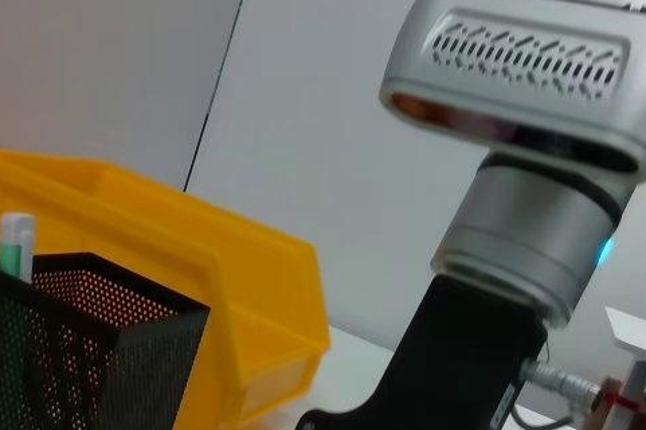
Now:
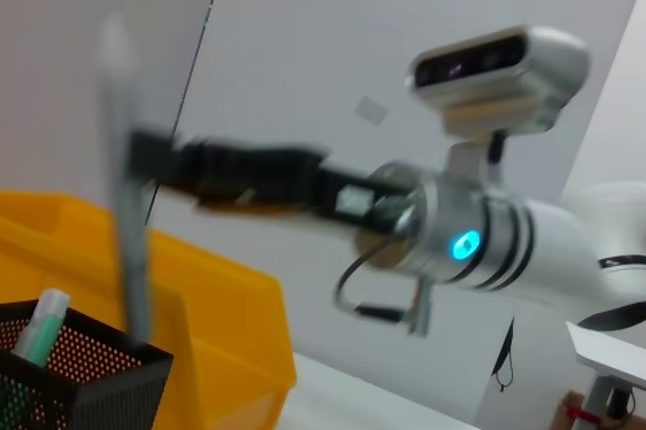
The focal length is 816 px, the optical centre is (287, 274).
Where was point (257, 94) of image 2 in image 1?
[294, 66]
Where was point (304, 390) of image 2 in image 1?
[338, 358]
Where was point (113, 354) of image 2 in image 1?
[152, 306]
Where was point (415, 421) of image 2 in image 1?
hidden
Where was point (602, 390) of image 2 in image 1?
[640, 375]
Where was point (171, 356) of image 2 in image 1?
[207, 308]
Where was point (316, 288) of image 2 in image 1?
[351, 260]
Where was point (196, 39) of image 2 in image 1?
[235, 11]
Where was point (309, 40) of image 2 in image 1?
[347, 12]
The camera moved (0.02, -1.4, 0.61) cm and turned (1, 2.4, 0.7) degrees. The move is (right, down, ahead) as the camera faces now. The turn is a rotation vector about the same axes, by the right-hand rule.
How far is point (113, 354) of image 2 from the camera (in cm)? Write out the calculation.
Match in image 1: (152, 306)
Lens distortion: small
Without the rotation = (152, 306) rotated by (-1, -2.4, -0.7) degrees = (117, 322)
Parallax in y = 322 - 354 = -32 px
Pixels from centre = 322 - 274 = 48 px
Depth = (focal length · move down - pixels from centre · move ahead) / parallax = (816 · (-1.4) - 48 · 0.61) / (-32) = (-1142.4 - 29.28) / (-32) = -1171.68 / (-32) = 36.6 cm
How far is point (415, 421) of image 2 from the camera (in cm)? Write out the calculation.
Match in image 1: hidden, so can't triangulate
Depth by eye ≈ 75.9 cm
